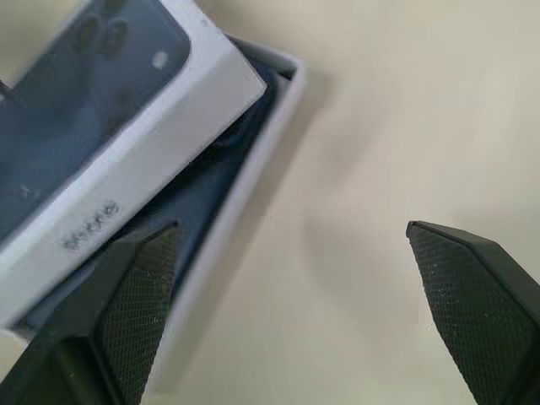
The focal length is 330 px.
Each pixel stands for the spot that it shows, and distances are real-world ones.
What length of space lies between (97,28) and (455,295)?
162 mm

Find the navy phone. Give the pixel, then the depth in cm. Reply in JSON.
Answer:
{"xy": [220, 173], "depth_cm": 14.9}

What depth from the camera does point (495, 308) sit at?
0.211 ft

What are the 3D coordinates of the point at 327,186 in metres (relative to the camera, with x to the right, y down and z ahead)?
(0.030, -0.008, 0.160)

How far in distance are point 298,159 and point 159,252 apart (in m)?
0.097

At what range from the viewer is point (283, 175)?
165 mm

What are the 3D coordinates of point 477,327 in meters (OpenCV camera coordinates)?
(0.045, 0.027, 0.070)

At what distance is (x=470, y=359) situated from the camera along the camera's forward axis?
0.237ft

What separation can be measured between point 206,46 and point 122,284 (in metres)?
0.091

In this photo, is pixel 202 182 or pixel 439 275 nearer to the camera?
pixel 439 275

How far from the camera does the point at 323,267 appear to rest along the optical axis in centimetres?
15.5

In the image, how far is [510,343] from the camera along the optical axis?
61mm

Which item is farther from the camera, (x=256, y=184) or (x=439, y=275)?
(x=256, y=184)

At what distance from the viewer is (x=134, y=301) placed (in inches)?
2.69

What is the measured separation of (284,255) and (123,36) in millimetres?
118

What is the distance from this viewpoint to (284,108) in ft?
0.501

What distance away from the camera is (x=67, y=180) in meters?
0.132

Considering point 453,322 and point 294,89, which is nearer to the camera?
point 453,322
